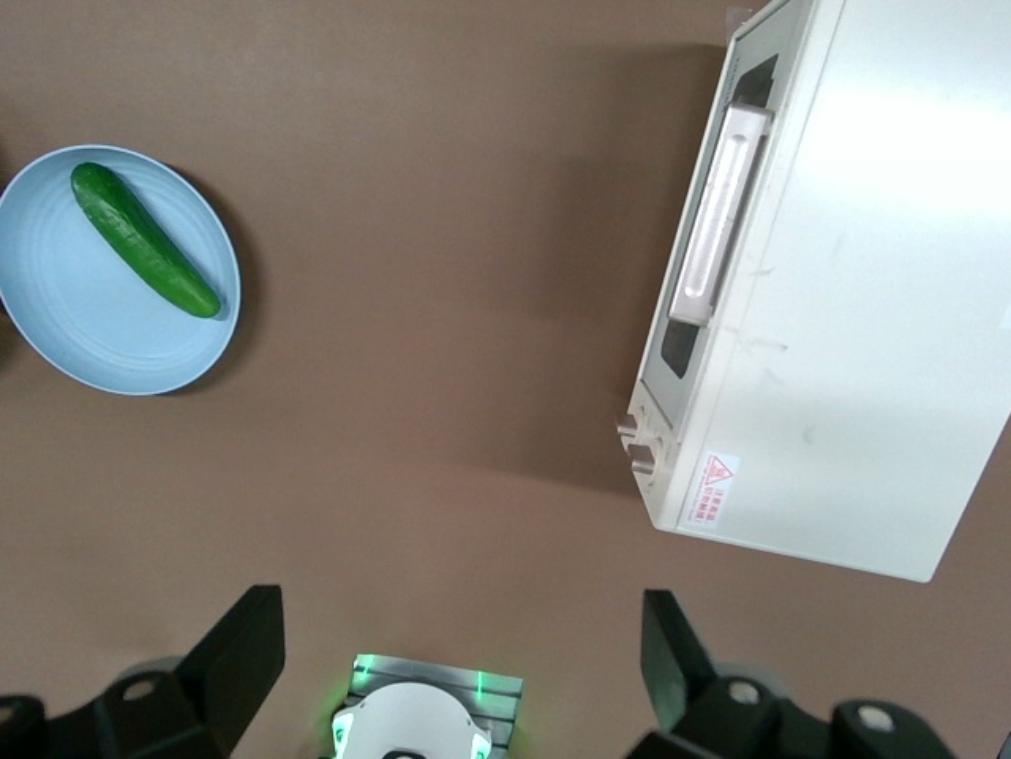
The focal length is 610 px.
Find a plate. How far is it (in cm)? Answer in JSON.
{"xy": [79, 304], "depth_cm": 57.8}
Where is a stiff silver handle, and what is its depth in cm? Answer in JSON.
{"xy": [746, 122], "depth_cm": 36.1}
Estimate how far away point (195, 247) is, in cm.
56.1
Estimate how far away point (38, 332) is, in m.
0.574
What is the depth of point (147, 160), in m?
0.524
